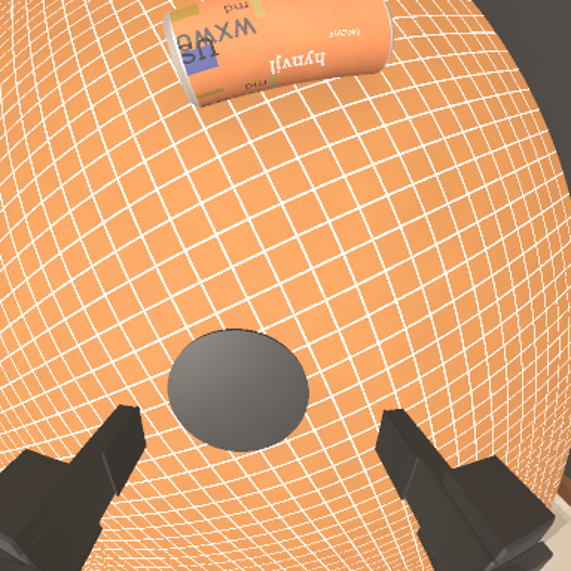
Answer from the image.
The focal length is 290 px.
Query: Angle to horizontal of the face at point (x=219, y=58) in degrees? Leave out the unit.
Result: 48
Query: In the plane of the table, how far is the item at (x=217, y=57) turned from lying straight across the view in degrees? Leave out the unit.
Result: 15
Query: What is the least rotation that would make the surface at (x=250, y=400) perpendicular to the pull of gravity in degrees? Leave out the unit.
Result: 0
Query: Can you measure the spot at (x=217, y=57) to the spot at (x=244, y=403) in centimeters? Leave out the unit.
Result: 21
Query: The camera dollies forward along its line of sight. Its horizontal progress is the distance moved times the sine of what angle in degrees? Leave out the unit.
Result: 9
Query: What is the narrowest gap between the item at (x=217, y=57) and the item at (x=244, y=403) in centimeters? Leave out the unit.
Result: 14
